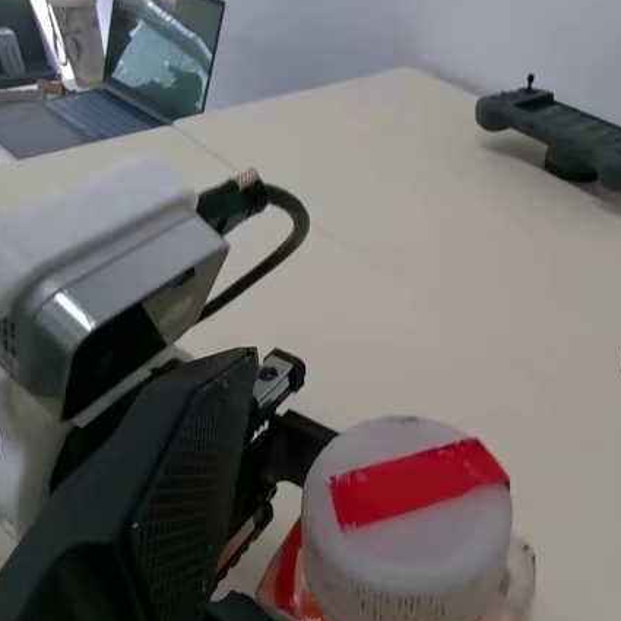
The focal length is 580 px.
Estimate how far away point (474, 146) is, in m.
0.66
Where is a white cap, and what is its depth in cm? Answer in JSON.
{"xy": [404, 582], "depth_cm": 10.1}
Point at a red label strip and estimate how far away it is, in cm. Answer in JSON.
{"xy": [385, 490], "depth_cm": 11.3}
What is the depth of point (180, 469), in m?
0.07
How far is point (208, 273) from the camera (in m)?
0.14
